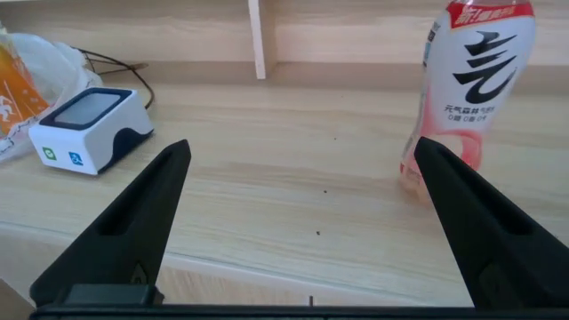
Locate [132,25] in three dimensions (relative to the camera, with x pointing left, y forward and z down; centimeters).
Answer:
(35.4, 68.2, -32.2)

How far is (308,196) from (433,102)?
6.01 inches

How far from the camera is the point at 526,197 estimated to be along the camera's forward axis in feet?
0.970

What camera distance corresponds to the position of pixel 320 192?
32.0 cm

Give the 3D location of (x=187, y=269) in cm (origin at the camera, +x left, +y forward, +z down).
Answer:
(9.0, 27.7, 10.3)

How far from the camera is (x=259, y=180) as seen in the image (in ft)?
1.124

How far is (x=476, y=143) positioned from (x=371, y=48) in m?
0.392

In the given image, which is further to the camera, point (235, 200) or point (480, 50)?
point (235, 200)

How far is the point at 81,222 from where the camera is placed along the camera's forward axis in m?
0.314

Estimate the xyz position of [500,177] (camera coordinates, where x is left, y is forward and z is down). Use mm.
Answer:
(-243, 319, 18)

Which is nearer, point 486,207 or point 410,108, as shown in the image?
point 486,207

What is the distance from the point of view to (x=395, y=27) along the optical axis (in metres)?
0.540

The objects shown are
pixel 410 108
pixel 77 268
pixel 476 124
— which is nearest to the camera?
pixel 77 268

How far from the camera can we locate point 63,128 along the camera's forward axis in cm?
34.9

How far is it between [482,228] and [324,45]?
22.54 inches

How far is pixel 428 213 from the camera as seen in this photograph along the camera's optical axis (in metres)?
0.286

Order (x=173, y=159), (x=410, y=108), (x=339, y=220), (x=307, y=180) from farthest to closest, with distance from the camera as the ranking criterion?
(x=410, y=108) > (x=307, y=180) > (x=339, y=220) > (x=173, y=159)

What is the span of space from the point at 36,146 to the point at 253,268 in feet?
1.082

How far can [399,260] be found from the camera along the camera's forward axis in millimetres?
250

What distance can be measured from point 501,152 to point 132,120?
1.565 feet

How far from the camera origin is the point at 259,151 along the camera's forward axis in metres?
0.389

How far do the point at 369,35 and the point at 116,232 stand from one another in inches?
23.14
